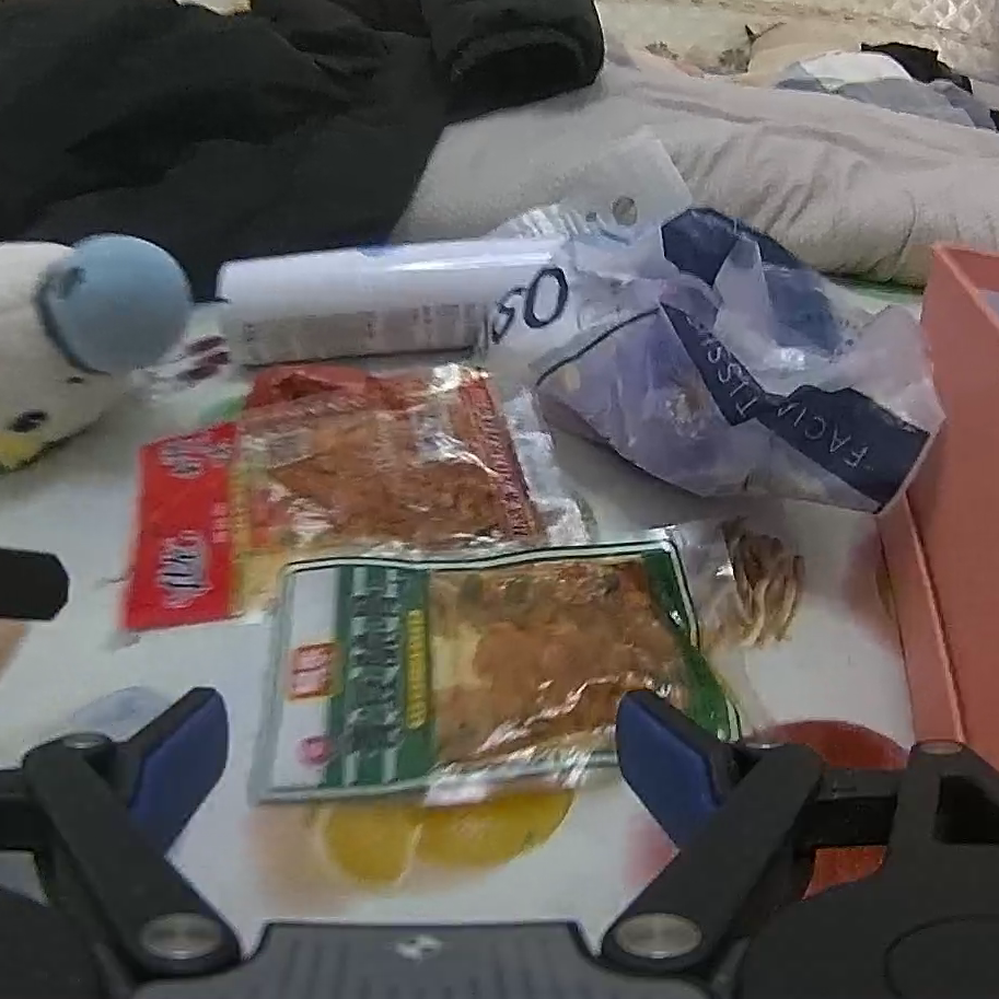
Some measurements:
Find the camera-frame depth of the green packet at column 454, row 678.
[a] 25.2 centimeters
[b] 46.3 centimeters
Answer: a
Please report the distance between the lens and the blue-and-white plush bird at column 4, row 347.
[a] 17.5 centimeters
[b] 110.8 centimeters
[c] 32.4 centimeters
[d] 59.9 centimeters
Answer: c
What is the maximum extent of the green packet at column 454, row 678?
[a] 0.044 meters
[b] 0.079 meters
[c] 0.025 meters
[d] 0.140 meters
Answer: d
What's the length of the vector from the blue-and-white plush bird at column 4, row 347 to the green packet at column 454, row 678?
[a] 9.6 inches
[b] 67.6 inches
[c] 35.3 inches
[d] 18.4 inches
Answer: a
